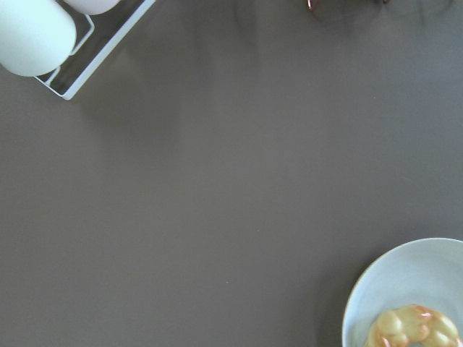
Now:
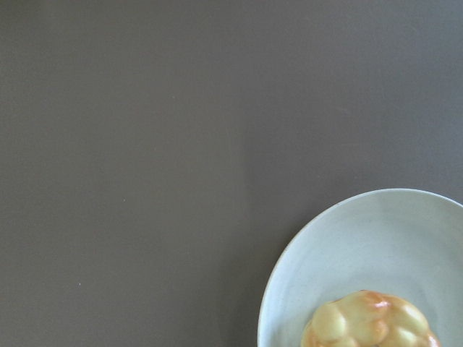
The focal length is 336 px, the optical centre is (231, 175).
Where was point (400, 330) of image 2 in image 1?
[437, 332]
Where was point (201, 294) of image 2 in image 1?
[303, 296]
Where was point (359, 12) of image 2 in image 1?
[421, 112]
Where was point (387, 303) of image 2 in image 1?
[430, 314]
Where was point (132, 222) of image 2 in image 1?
[261, 244]
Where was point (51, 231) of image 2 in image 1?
[211, 246]
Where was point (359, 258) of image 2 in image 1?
[412, 282]
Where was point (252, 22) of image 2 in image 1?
[347, 116]
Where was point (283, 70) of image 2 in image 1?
[367, 150]
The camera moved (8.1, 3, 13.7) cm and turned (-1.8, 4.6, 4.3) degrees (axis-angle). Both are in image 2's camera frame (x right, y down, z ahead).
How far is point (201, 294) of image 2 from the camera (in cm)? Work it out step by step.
In image 1: (303, 296)
Lens distortion: small
Without the rotation = (303, 296) rotated by (1.8, -4.6, -4.3) degrees = (283, 278)
Parallax in x = 283 - 201 = 82 px
Pixels from centre = 283 - 231 = 52 px
Depth = (focal length * move right - pixels from centre * move ahead) / parallax = (336 * 8.1 - 52 * 13.7) / 82 = (2721.6 - 712.4) / 82 = 2009.2 / 82 = 24.5 cm
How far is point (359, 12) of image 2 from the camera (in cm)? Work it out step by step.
In image 1: (421, 112)
Lens distortion: small
Without the rotation = (421, 112) rotated by (1.8, -4.6, -4.3) degrees = (383, 91)
Parallax in y = 91 - 12 = 79 px
Pixels from centre = 91 - 175 = -84 px
Depth = (focal length * move down - pixels from centre * move ahead) / parallax = (336 * 3 - (-84) * 13.7) / 79 = (1008 - (-1150.8)) / 79 = 2158.8 / 79 = 27.3 cm
